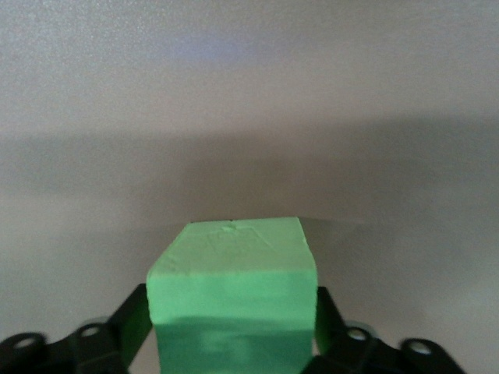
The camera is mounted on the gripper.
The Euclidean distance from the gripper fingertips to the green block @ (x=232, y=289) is 2.7 inches.
